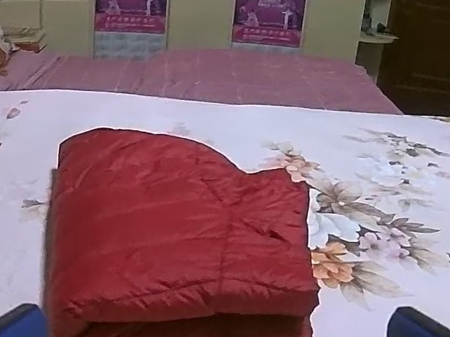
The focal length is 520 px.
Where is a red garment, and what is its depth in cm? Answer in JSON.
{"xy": [175, 253], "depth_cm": 41.2}
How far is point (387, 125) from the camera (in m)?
0.993
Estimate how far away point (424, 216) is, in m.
0.678
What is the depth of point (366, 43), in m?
3.133
